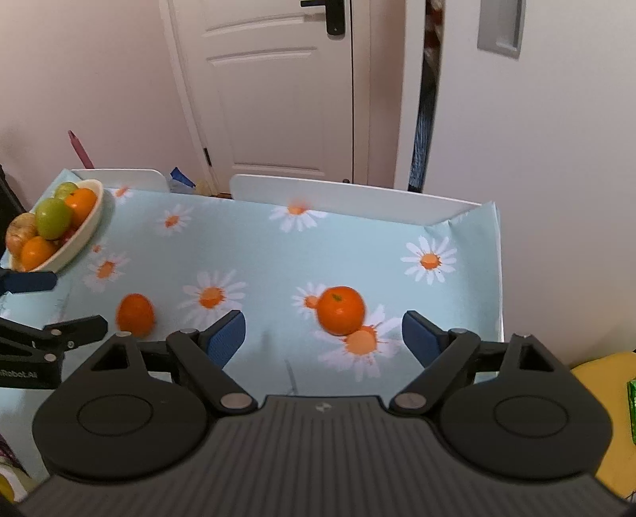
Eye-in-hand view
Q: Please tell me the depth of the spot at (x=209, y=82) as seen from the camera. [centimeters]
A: Maybe 112.0 cm.
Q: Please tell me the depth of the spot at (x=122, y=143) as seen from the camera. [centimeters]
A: Maybe 94.8 cm.
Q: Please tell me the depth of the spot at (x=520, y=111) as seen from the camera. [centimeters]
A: Maybe 23.7 cm.
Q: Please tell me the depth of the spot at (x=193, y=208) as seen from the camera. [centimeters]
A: Maybe 33.4 cm.
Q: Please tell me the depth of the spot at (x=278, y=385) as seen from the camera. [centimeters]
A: Maybe 19.5 cm.
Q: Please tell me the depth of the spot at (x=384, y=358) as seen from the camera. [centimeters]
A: Maybe 20.5 cm.
